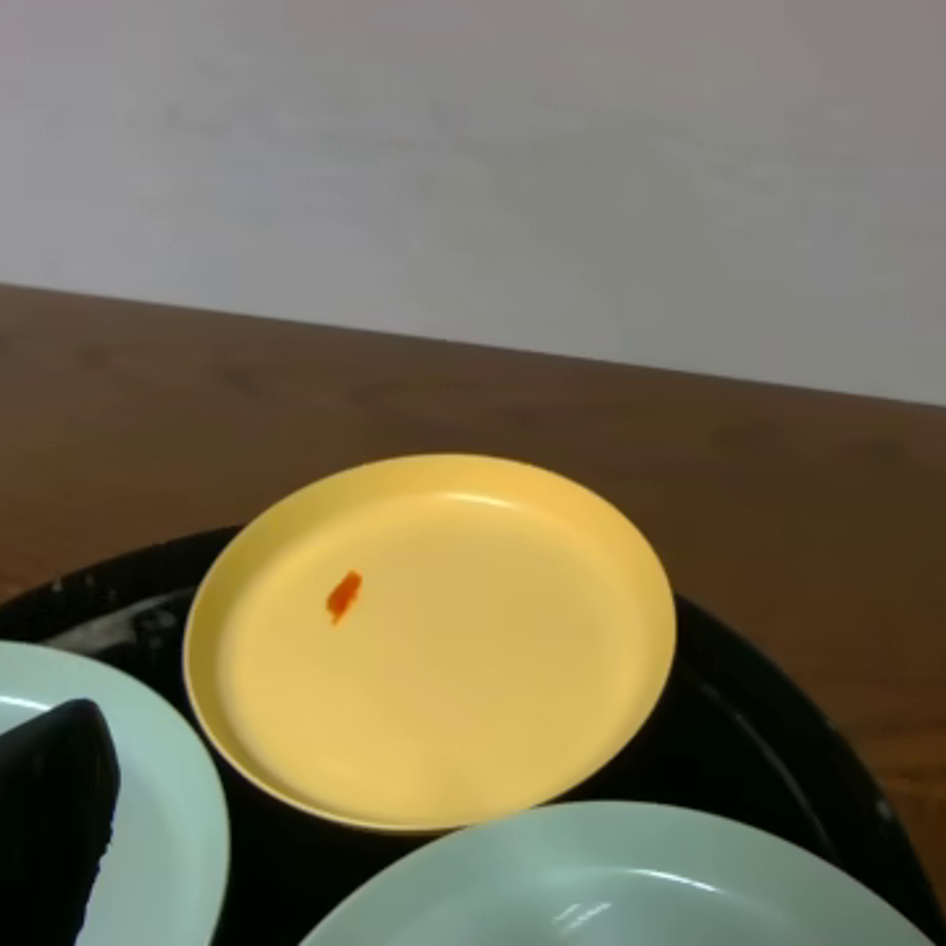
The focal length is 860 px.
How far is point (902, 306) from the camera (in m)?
0.558
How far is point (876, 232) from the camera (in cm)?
54.0
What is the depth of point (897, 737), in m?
0.325
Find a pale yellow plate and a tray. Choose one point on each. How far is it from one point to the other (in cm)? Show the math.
Pale yellow plate: at (416, 713), depth ≈ 30.8 cm
Tray: at (737, 752), depth ≈ 30.8 cm
Offset across the image ≈ 11.7 cm
Depth offset = 30.8 - 30.8 = 0.0 cm
Straight-line distance = √(offset across the image² + depth offset²) = √(11.7² + 0.0²) = 11.7 cm
